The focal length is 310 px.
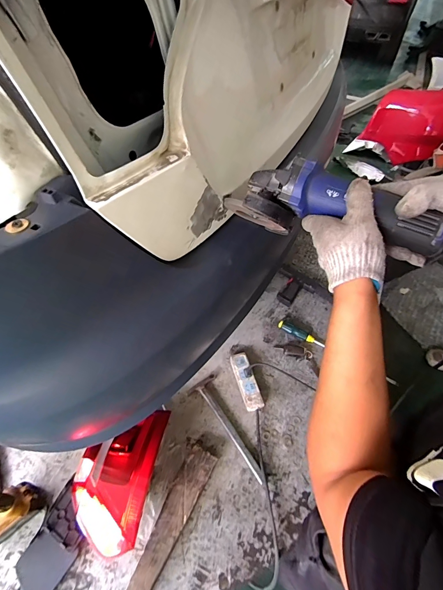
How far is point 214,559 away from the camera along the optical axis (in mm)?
751

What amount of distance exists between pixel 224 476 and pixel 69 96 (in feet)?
2.863

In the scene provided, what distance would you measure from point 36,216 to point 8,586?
2.864 feet

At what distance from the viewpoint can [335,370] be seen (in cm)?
36.2

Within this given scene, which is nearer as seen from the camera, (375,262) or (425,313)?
(375,262)

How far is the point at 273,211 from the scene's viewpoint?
0.383m

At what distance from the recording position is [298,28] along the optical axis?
541 millimetres

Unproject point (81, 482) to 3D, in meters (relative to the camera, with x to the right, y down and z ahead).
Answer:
(-0.345, 0.457, 0.810)

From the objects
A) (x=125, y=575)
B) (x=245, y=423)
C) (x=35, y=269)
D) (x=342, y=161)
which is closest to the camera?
(x=35, y=269)

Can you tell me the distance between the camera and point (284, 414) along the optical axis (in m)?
0.921

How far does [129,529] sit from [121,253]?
674 mm

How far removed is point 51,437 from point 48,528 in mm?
495

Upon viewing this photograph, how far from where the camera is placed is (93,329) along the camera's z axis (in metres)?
0.331

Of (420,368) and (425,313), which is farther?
(425,313)

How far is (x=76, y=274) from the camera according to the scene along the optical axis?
292mm

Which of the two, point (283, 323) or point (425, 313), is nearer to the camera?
point (283, 323)

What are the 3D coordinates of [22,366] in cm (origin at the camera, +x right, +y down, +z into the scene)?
(-19.6, 6.8, 31.6)

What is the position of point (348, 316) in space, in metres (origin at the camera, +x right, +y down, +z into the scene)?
(0.145, 0.023, 0.351)

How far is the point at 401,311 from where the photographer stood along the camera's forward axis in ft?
5.643

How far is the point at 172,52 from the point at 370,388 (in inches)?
17.21

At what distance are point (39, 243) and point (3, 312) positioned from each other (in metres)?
0.070

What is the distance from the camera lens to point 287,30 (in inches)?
19.76

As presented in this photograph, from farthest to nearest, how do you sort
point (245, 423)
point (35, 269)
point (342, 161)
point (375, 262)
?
point (342, 161), point (245, 423), point (375, 262), point (35, 269)
